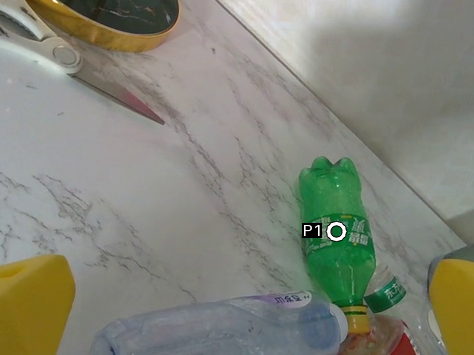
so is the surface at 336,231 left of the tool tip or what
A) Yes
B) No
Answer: B) No
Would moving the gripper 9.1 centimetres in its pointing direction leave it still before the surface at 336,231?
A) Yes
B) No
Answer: A) Yes
